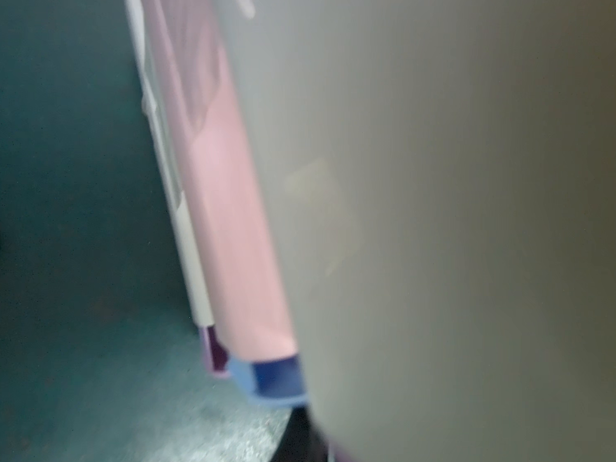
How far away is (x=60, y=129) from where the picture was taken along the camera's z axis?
0.582 feet

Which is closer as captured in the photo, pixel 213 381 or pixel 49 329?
pixel 49 329

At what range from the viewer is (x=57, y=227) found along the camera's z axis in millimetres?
169

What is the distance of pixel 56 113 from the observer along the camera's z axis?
17.8 cm

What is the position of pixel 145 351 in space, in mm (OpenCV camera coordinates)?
(-94, 66, 175)

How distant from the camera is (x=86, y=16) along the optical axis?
0.195 m

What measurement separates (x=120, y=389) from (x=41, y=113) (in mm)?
157

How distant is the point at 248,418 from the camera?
190 millimetres

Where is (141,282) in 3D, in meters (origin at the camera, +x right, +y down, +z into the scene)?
(-0.100, 0.029, 0.180)

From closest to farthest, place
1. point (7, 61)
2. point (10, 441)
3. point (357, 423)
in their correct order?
point (357, 423), point (10, 441), point (7, 61)

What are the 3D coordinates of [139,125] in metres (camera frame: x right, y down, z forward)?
(-0.112, -0.067, 0.196)

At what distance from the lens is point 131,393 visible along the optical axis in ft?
0.554

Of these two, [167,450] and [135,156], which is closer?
[167,450]

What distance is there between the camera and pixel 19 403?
0.496 ft

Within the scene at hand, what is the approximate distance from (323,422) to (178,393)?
0.399 feet

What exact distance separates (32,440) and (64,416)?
0.042 ft

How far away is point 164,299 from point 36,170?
9.7cm

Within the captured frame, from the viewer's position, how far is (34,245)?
16.3cm

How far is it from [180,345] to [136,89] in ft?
0.535

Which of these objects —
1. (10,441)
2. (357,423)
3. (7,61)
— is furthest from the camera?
(7,61)

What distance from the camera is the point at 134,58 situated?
7.96 inches

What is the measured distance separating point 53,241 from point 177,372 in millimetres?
98
